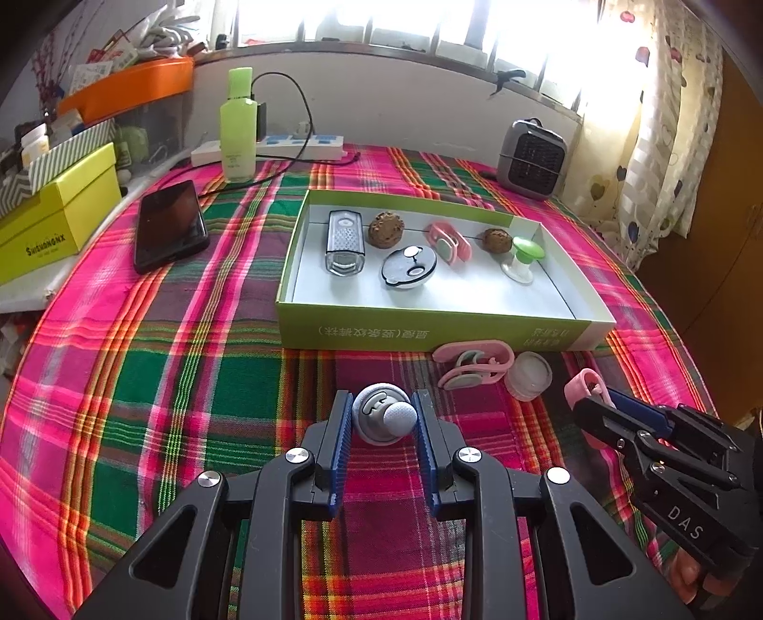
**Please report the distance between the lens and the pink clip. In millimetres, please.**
Approx. 237 mm

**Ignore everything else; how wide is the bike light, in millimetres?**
Approx. 26 mm

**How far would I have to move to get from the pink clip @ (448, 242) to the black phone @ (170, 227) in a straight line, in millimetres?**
Approx. 259 mm

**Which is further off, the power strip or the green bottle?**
The power strip

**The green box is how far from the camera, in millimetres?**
Approx. 157 mm

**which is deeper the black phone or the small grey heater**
The small grey heater

